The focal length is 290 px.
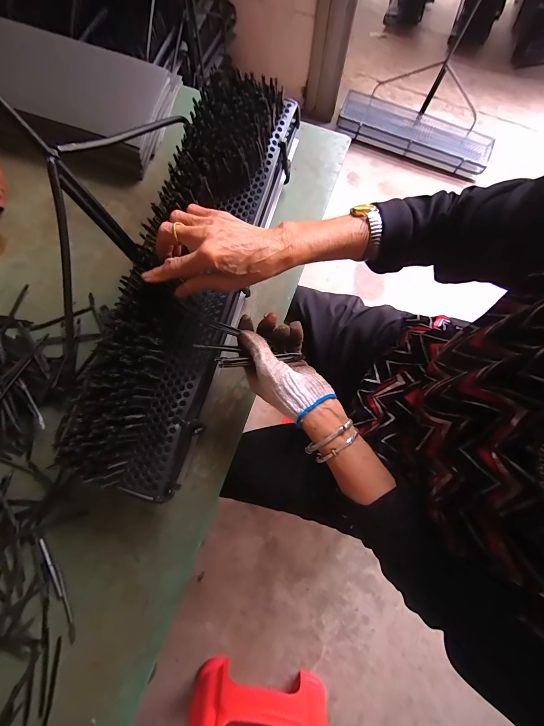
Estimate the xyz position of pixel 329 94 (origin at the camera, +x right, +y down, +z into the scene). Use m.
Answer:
(0.239, -1.122, 1.217)

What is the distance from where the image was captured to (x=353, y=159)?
3.983 feet

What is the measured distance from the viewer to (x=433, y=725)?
36.23 inches

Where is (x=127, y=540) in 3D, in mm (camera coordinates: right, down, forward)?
(-211, 260, 427)

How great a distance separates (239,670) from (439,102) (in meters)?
2.289

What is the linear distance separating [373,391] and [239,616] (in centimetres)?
99.6

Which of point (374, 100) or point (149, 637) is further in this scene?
point (374, 100)

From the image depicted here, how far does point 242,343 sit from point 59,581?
44.3 centimetres

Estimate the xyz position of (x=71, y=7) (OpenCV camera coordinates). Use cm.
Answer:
(-53.6, -95.0, 78.0)

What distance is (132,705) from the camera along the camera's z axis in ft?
1.357

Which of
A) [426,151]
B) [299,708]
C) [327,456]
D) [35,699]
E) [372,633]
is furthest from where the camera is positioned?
[426,151]

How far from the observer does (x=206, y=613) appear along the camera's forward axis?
3.110 ft

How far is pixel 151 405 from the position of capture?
38.3 cm

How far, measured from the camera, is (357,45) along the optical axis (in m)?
1.376

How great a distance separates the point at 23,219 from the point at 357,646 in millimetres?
1430

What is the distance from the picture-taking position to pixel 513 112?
122.9cm

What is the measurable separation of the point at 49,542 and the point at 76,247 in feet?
1.534

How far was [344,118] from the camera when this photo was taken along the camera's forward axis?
3.869 ft

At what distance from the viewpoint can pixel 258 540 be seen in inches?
39.16

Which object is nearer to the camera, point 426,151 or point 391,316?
point 391,316

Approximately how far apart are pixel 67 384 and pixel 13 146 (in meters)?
0.480

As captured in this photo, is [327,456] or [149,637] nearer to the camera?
[327,456]

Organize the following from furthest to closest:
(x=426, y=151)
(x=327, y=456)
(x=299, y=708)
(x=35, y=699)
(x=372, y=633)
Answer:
(x=426, y=151)
(x=372, y=633)
(x=299, y=708)
(x=35, y=699)
(x=327, y=456)
